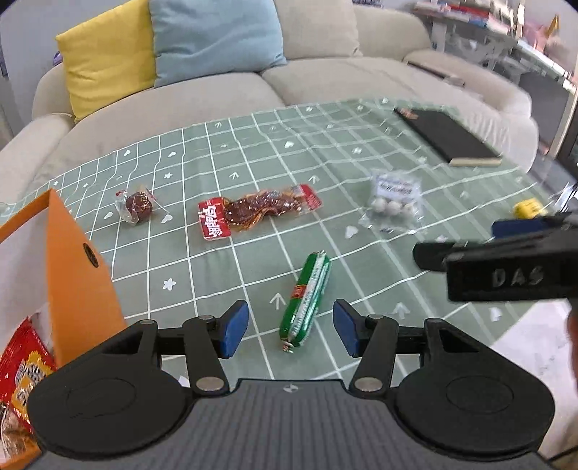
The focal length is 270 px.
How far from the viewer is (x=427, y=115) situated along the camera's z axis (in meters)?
0.47

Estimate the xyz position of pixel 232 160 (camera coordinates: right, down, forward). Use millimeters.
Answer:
(-87, -120, 381)

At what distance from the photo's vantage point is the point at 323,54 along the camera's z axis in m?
0.83

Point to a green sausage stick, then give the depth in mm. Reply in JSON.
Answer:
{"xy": [306, 295], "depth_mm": 207}

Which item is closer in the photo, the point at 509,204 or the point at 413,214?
the point at 413,214

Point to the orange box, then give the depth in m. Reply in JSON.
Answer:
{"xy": [72, 275], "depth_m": 0.142}

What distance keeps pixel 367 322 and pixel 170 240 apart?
243 millimetres

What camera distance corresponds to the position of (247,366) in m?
0.19

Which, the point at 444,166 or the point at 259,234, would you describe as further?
the point at 444,166

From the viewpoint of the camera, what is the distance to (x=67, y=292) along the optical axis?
12.0 cm

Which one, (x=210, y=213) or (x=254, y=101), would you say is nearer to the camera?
(x=210, y=213)

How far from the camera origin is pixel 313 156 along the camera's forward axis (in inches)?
14.85

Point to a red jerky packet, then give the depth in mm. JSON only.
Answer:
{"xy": [249, 214], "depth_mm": 284}

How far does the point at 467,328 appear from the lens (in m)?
0.20

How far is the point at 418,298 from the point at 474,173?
0.898 feet

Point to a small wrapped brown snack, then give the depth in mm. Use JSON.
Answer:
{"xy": [136, 206], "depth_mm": 285}

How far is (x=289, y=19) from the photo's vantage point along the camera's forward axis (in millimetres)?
724

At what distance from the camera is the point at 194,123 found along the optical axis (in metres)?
0.49

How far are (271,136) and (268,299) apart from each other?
300 millimetres

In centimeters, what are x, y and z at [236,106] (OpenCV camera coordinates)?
(-11.8, -29.6, 53.0)

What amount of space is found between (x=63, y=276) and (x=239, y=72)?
0.81m
